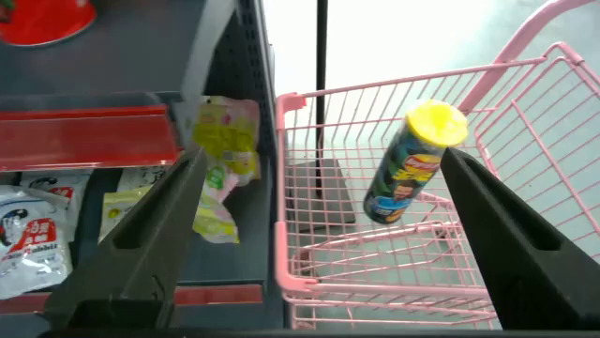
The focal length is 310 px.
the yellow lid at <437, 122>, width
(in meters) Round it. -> 0.06
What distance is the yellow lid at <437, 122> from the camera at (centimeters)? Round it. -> 31
